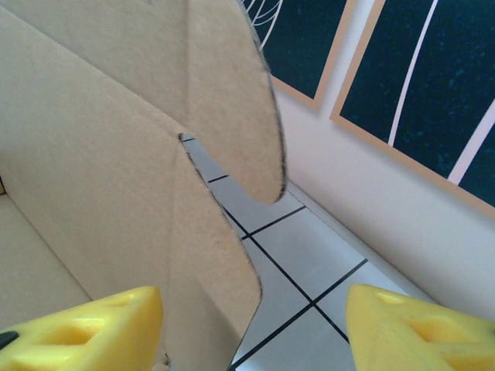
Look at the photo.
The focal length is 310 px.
horizontal and vertical fingertip correction for the cardboard @ (105, 80) (centimeters): left 5.2, up 5.9
